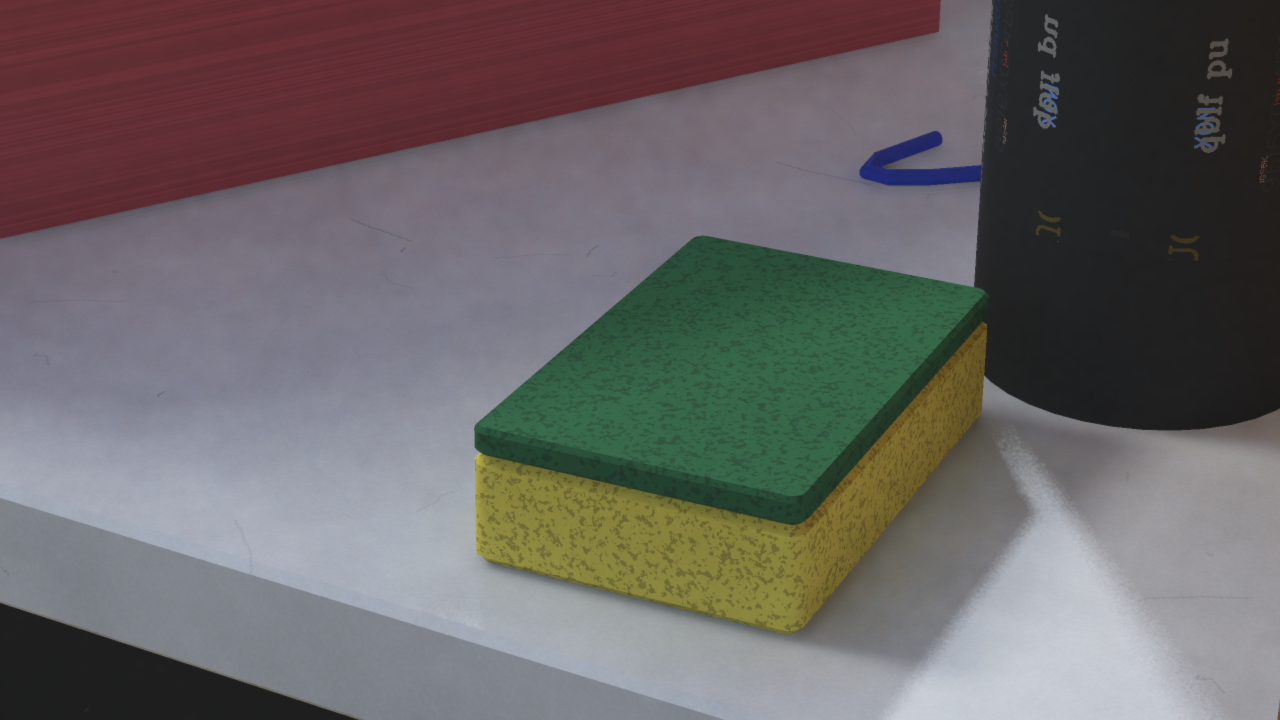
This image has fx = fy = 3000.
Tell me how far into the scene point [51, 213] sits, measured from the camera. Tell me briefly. By my estimate, point [51, 213] is 29.0 inches from the camera.
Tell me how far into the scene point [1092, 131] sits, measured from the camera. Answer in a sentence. The distance from the camera to point [1092, 131] comes out to 24.5 inches.
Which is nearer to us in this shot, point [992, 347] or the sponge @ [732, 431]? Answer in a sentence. Of point [992, 347] and the sponge @ [732, 431], the lower depth value goes to the sponge @ [732, 431].
